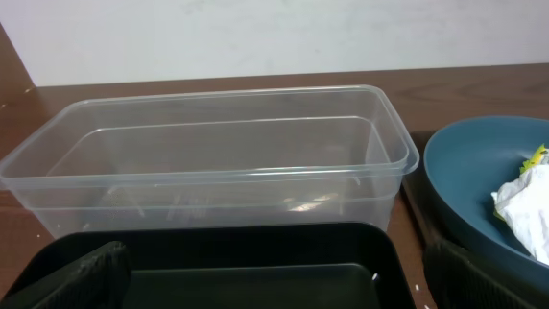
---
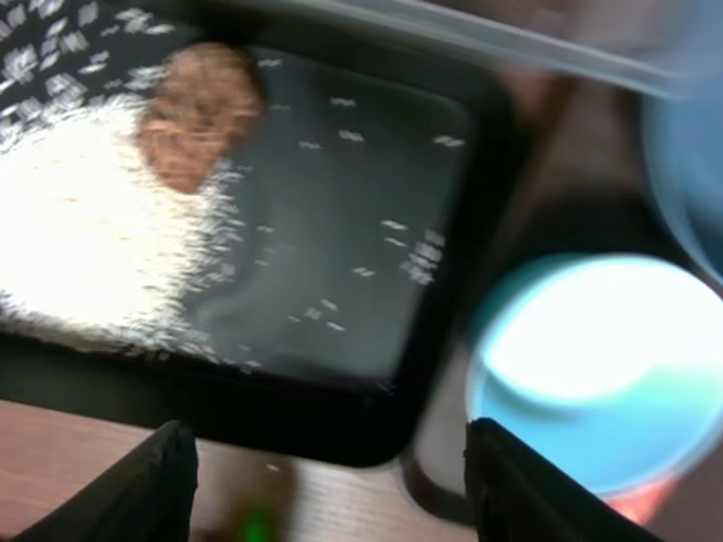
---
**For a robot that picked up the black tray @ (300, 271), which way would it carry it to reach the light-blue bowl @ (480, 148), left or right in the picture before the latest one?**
right

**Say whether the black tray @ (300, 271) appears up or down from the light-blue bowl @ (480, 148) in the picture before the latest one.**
down

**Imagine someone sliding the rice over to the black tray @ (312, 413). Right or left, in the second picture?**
right

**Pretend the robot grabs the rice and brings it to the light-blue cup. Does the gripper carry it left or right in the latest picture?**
right

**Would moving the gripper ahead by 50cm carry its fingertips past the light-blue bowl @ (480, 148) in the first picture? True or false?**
True

